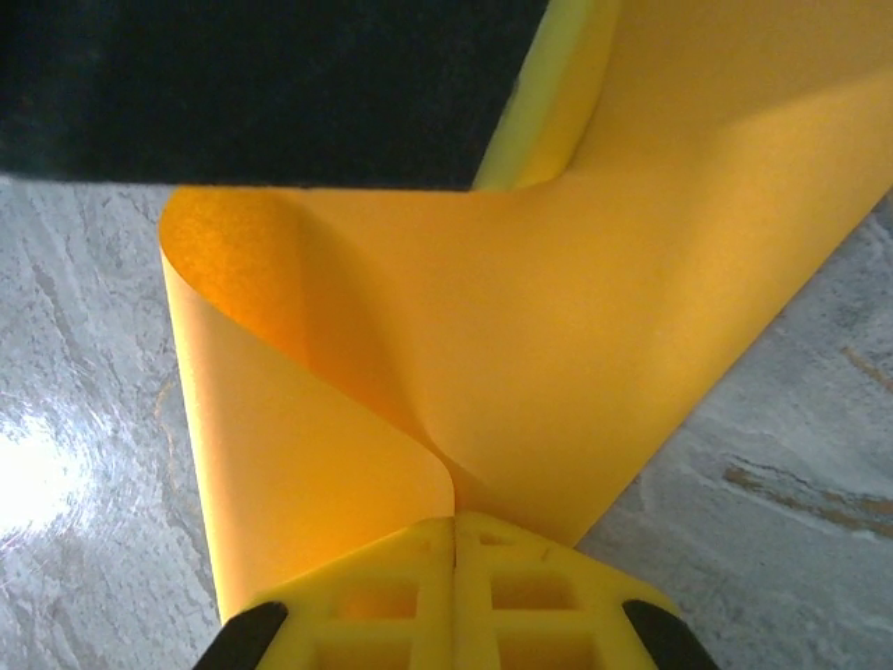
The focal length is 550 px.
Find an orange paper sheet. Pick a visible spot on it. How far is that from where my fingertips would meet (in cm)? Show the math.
Where the fingertips would meet: at (454, 542), depth ≈ 9.3 cm
Orange paper sheet: at (392, 352), depth ≈ 9.9 cm
Ahead = object depth - fingertip depth = 9.9 - 9.3 = 0.6 cm
Right of the fingertips ≈ -1.1 cm
Down from the fingertips ≈ -3.2 cm
Total distance = √(ahead² + right² + down²) = √(0.6² + (-1.1)² + (-3.2)²) = 3.4 cm
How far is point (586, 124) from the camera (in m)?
0.081
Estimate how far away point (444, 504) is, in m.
0.094
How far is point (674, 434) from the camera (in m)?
0.081
